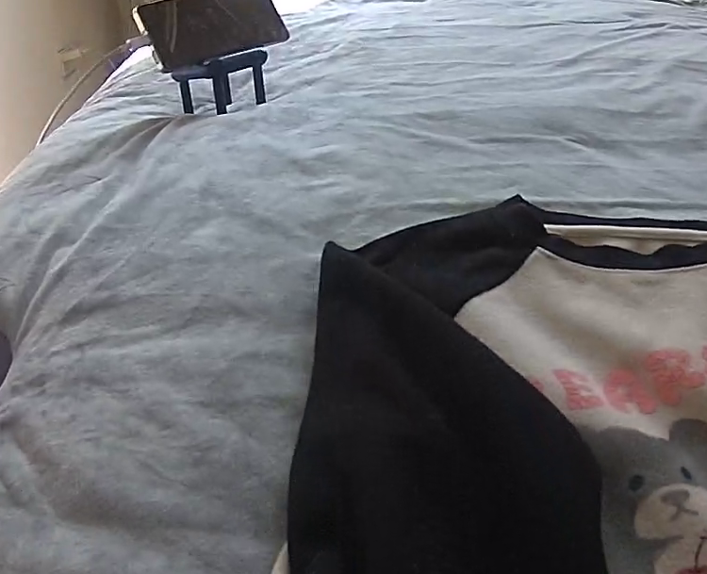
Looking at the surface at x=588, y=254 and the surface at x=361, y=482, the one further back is the surface at x=588, y=254.
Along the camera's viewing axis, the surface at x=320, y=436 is 258 mm out.
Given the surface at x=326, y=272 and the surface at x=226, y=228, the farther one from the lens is the surface at x=226, y=228.
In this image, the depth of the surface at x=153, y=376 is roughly 310 mm.
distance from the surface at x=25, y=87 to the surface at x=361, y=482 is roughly 1851 mm
